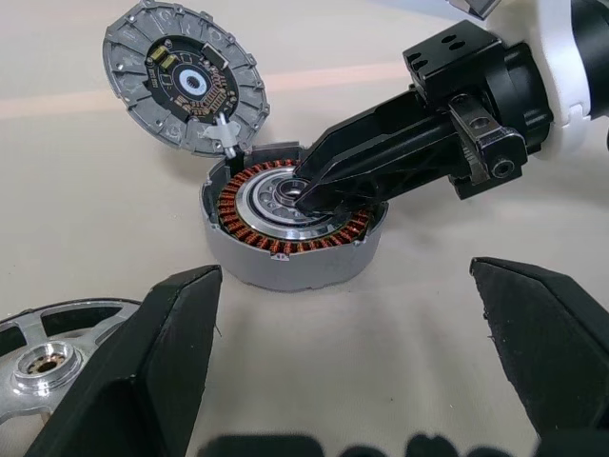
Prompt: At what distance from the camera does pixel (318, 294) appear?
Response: 176 mm

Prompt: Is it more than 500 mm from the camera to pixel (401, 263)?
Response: no

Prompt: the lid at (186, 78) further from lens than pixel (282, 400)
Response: yes

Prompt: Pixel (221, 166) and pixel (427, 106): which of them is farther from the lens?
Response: pixel (221, 166)

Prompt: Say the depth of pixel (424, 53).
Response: 146 mm

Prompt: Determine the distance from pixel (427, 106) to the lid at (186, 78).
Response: 124 mm

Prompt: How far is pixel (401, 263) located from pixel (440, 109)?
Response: 83 mm

